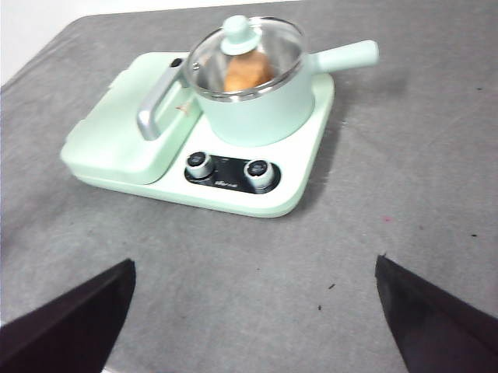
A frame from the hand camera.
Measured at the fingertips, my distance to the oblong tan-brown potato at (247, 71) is 350 mm.
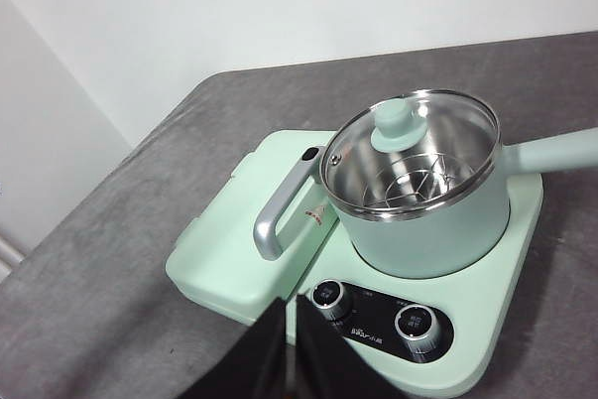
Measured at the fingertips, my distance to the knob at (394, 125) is 276 mm.
